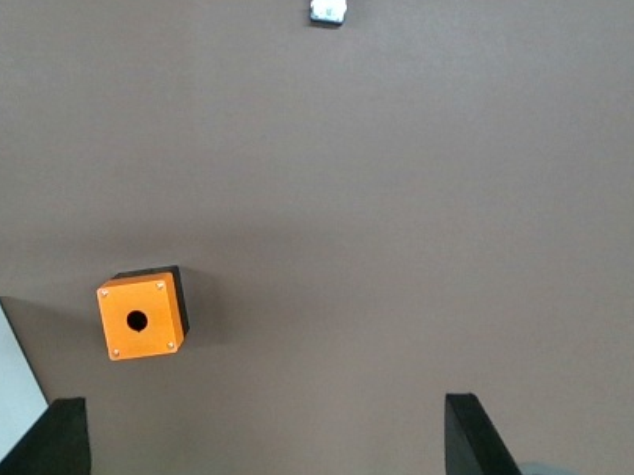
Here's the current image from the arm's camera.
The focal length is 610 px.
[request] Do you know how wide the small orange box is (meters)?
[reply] I'd estimate 0.084 m.
